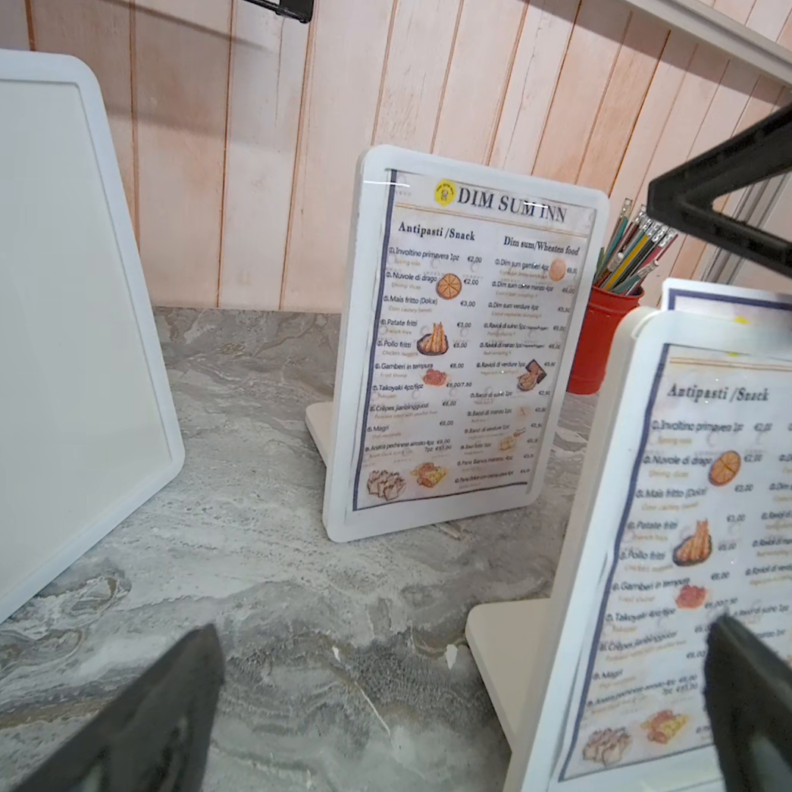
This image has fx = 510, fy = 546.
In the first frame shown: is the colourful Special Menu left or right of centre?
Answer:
right
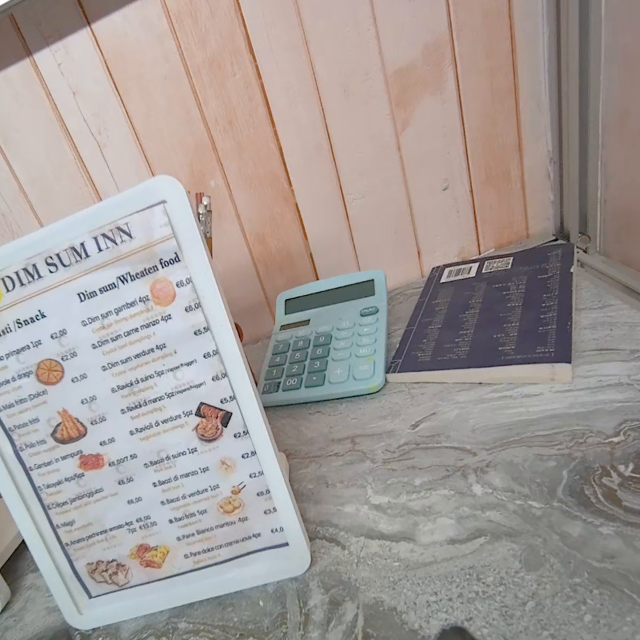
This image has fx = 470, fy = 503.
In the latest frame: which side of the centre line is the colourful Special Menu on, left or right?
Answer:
left
